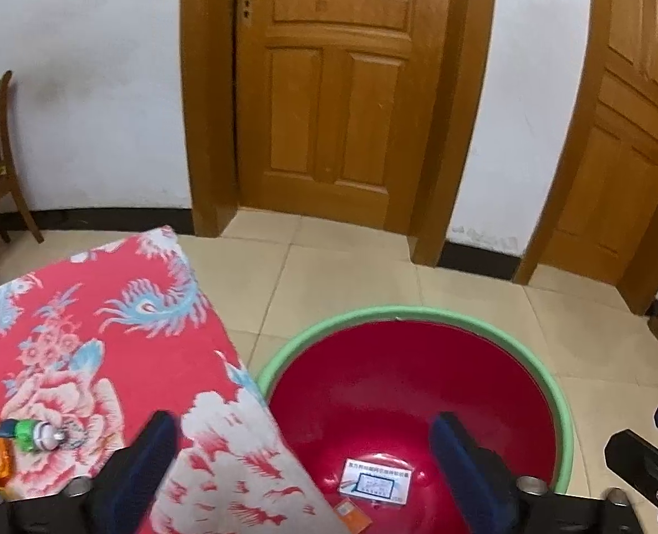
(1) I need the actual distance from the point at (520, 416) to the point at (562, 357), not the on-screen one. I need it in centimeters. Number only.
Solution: 102.6
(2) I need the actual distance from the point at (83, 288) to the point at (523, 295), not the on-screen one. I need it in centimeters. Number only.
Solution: 144.4
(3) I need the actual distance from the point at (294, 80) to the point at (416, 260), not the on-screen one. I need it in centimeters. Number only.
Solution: 86.7
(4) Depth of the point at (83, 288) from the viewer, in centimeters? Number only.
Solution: 26.2
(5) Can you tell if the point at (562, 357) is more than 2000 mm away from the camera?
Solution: Nope
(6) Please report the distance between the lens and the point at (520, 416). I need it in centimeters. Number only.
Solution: 25.0
